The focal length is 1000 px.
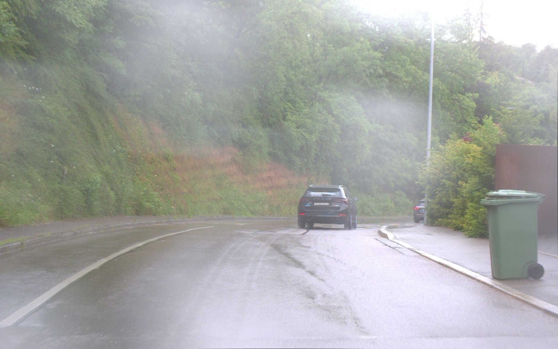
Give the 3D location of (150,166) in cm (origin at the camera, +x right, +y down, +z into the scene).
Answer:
(-496, -19, 3885)

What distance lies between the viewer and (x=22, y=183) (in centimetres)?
2423

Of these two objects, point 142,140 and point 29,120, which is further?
point 142,140

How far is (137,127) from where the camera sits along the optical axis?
39.6m

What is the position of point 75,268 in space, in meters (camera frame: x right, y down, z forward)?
(-2.76, 1.32, 13.62)

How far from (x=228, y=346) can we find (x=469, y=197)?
1876cm

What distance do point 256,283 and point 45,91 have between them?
1996 cm

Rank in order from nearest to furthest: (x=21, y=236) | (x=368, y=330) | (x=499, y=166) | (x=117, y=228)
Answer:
(x=368, y=330) → (x=21, y=236) → (x=499, y=166) → (x=117, y=228)

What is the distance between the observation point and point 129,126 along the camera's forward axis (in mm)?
38455

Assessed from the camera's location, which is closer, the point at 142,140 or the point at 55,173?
the point at 55,173

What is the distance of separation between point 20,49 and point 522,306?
1878 cm

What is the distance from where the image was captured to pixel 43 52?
30.5 m

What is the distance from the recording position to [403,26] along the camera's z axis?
79.5 meters

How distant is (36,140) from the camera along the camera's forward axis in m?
26.5

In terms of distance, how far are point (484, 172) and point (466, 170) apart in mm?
4394

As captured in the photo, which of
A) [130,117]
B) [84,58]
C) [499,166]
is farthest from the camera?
[130,117]

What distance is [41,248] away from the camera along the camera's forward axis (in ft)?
55.6

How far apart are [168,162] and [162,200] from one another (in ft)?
14.7

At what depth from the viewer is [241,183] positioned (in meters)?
50.6

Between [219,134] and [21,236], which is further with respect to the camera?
[219,134]

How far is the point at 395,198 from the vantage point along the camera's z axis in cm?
7653

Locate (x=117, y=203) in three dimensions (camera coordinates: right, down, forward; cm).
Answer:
(-516, 103, 3214)

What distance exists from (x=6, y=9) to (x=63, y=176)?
4.89 meters
